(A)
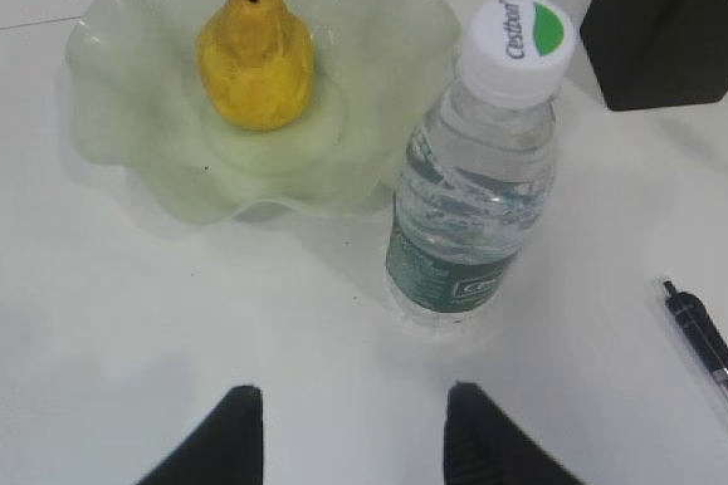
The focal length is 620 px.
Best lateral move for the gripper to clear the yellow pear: right.
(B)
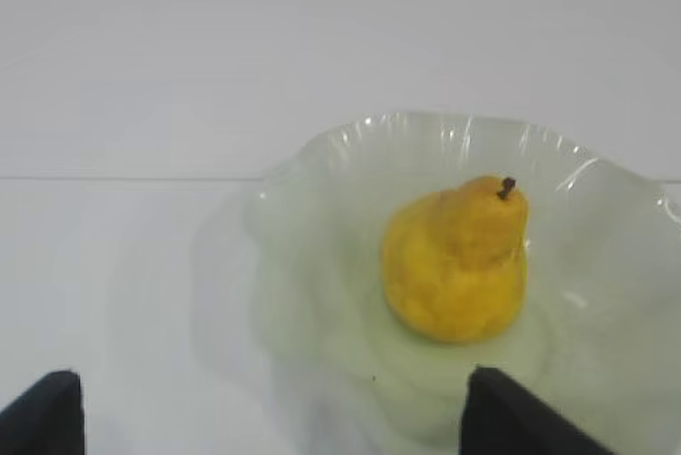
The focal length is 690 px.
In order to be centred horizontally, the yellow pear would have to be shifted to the left.
